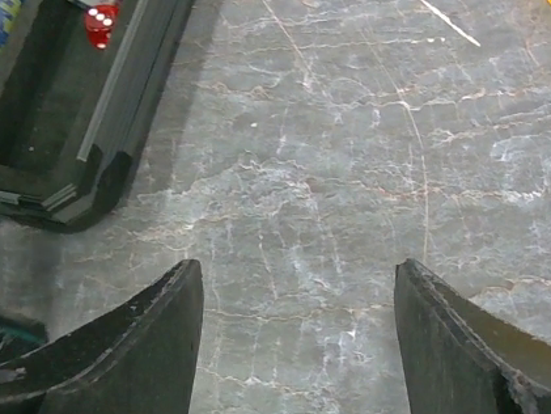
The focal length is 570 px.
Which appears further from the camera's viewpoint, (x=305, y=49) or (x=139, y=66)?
(x=305, y=49)

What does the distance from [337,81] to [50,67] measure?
6.28 inches

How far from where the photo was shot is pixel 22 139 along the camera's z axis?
0.303m

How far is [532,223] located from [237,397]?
173 mm

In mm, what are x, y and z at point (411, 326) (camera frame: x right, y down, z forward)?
(31, 27, 126)

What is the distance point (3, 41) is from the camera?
29.7 cm

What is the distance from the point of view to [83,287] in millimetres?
310

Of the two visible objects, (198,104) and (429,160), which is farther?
(198,104)

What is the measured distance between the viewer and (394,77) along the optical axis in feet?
1.059

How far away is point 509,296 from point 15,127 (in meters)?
0.266

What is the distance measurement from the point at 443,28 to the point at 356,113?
75mm

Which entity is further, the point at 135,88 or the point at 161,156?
the point at 161,156

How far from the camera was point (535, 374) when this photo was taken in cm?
7.4

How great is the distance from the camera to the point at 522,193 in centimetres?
29.1

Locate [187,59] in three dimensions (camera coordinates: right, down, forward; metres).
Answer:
(-0.053, -0.089, 0.347)

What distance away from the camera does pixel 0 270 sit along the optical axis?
32.0 centimetres

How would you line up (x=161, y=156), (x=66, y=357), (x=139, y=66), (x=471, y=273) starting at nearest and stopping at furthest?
(x=66, y=357) → (x=471, y=273) → (x=139, y=66) → (x=161, y=156)

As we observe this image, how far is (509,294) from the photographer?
276mm

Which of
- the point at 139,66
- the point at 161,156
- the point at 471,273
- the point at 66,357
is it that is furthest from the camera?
the point at 161,156

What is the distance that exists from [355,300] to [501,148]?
11.5cm

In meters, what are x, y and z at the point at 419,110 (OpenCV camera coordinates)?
(0.081, -0.054, 0.314)

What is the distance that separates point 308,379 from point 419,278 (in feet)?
0.551

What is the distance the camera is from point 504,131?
0.994 feet
